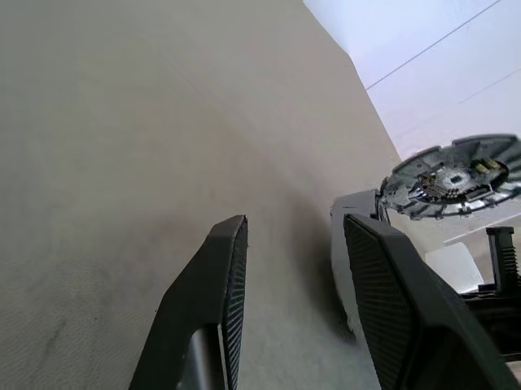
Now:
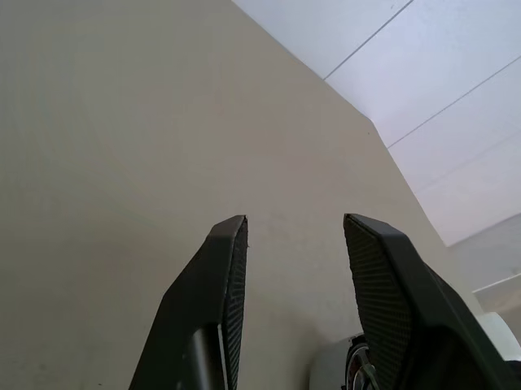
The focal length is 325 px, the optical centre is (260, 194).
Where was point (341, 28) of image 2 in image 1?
out of view
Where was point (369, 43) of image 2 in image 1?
out of view
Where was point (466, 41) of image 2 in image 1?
out of view
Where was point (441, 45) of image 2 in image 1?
out of view
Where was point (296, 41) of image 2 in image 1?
out of view
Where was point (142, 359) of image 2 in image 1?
on the gripper
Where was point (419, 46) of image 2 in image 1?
out of view
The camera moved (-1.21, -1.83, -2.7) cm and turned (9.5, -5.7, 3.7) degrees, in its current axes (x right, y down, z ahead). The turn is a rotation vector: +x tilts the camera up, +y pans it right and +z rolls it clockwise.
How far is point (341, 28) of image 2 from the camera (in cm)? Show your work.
In image 1: out of view, so can't triangulate
Estimated depth ≈ 58.6 cm
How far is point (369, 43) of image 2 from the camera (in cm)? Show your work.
In image 1: out of view, so can't triangulate
Estimated depth ≈ 62.6 cm
